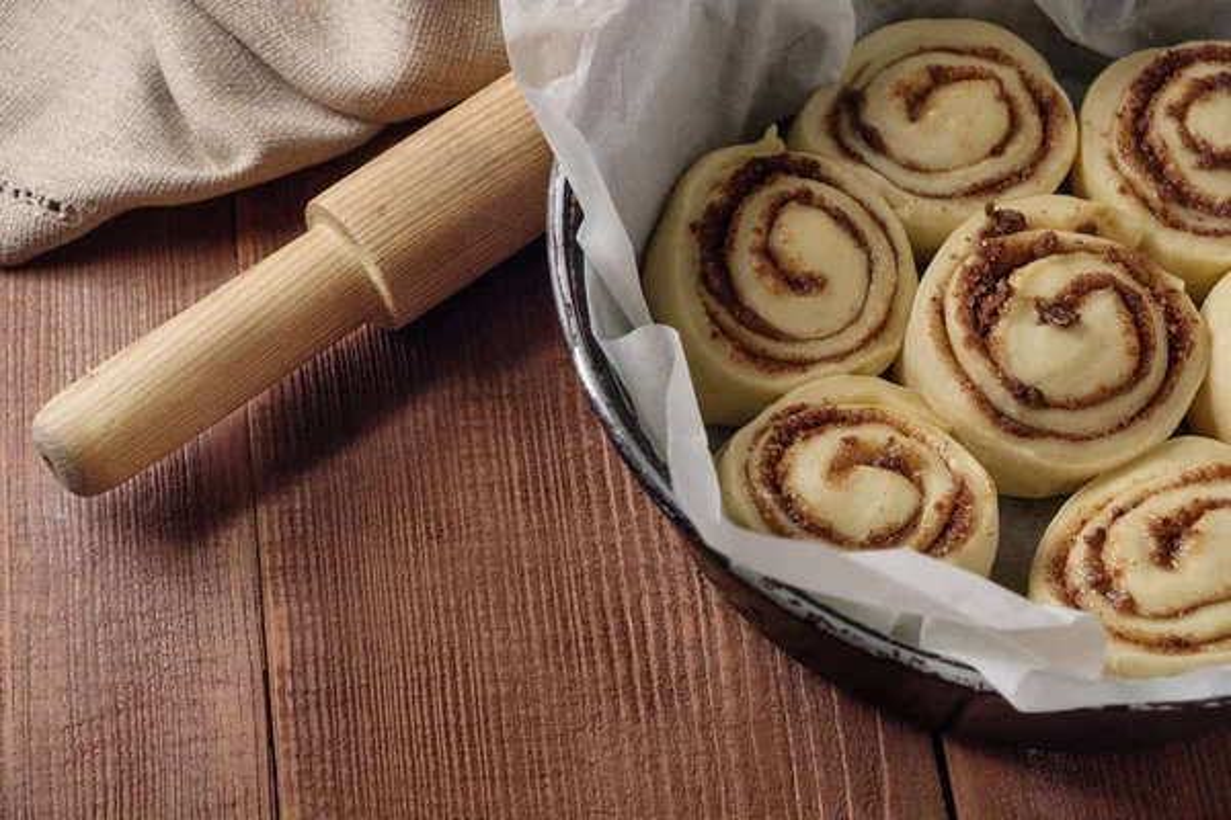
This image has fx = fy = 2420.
Q: The unbaked cinnamon bun at (1053, 343) less wide than 2.2 inches?
Options: No | Yes
A: No
